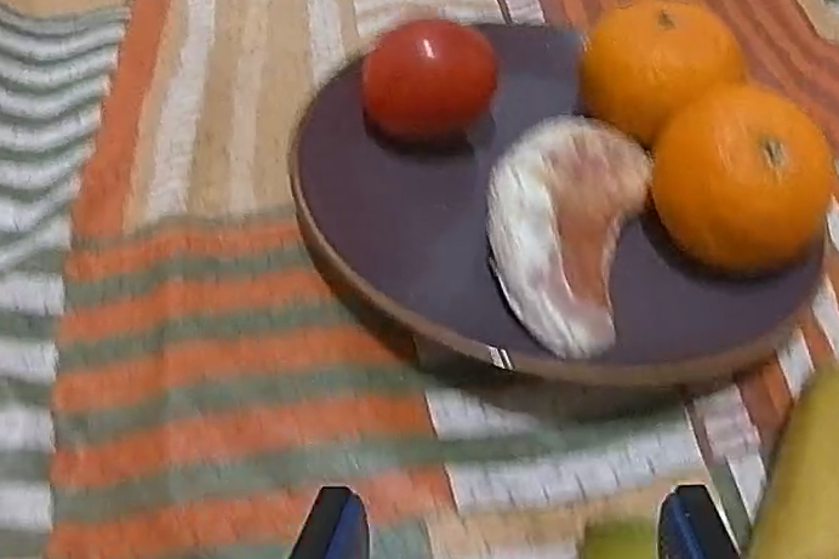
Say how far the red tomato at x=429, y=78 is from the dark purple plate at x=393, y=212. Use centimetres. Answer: Roughly 4.9 cm in a straight line.
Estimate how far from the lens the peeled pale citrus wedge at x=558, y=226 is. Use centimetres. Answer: Somewhere near 22.6 cm.
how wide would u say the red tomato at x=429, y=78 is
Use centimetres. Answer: Just about 5.0 cm.
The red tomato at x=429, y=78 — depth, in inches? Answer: 9.7 in, roughly.
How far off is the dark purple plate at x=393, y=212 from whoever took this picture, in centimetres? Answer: It's 24.4 cm away.
